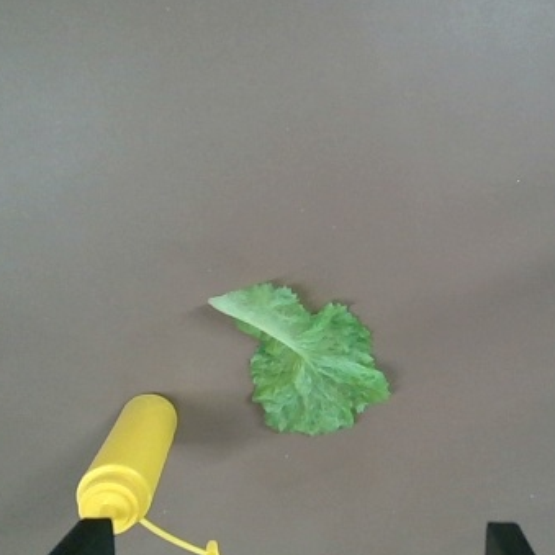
1. Can you tell me if the green lettuce leaf seen at (316, 377) is right or left of the yellow squeeze bottle seen at (117, 488) in this shot?
right
2. Compared to the yellow squeeze bottle seen at (117, 488), is the green lettuce leaf seen at (316, 377) down or up on screen?
up
